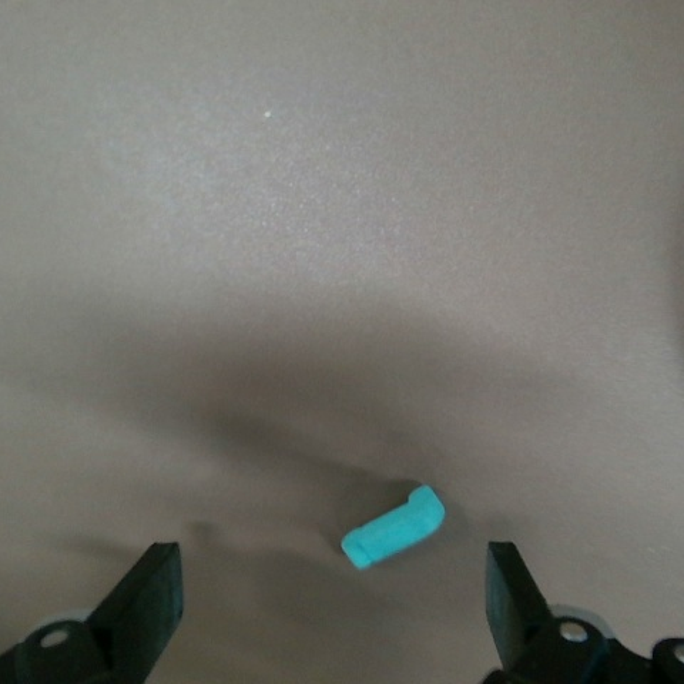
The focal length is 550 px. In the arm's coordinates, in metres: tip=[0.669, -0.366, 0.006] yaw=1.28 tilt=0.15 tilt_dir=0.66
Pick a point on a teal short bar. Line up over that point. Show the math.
Teal short bar: at (394, 529)
Going straight down, the gripper lands at: (332, 535)
Gap right in the image ≈ 0.019 m
Gap up in the image ≈ 0.007 m
Image right, in the arm's axes = (cos(yaw), sin(yaw)) = (cos(1.28), sin(1.28)) = (0.287, 0.958)
Image up, in the arm's axes = (-sin(yaw), cos(yaw)) = (-0.958, 0.287)
Move = gap right × image right + gap up × image up = 0.019 × (0.287, 0.958) + 0.007 × (-0.958, 0.287) = (-0.001, 0.020) m
Goal = tip + move = (0.669, -0.366) + (-0.001, 0.020) = (0.668, -0.346) m
Distance to move = √((-0.001)² + 0.020²) = 0.02002 m
Already lined up (within 0.02 m)? 0.02002 ≥ 0.02, so no
